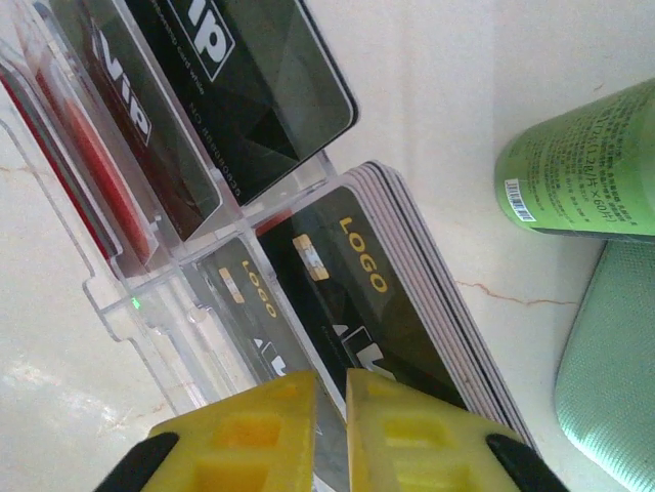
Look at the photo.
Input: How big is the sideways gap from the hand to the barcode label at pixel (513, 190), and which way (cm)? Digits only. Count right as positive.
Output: 8
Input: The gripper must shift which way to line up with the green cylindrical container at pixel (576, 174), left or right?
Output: right
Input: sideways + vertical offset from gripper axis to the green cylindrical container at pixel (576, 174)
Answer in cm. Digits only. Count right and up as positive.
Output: 8, 4
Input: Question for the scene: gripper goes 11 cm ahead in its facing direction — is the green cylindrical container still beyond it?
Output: no
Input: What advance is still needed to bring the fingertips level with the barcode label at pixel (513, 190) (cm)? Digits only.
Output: 9
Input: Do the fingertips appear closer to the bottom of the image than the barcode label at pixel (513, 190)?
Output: yes
